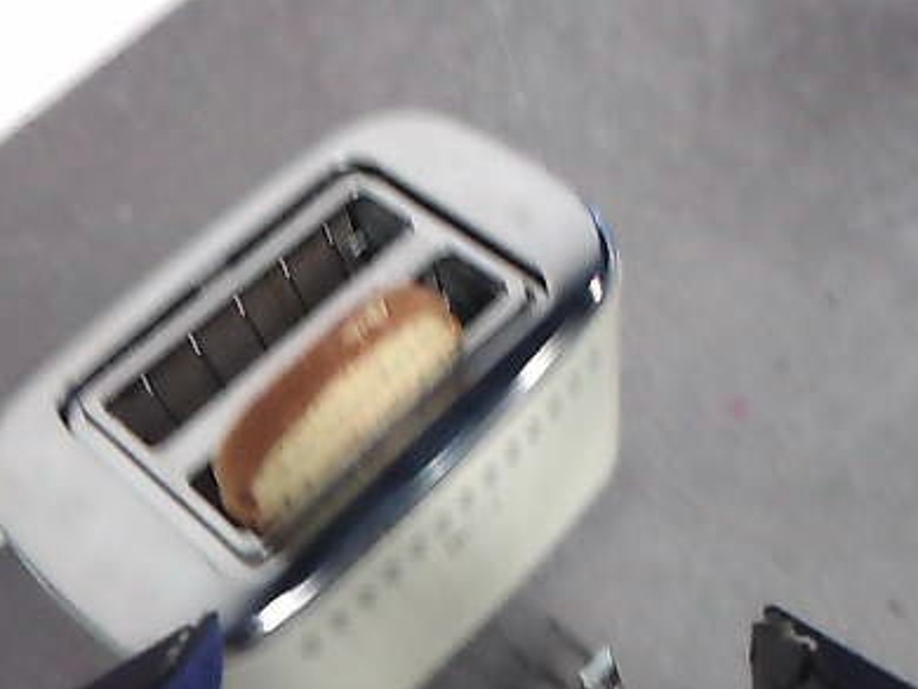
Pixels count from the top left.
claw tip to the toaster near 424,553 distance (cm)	28.0
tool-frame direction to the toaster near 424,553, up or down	down
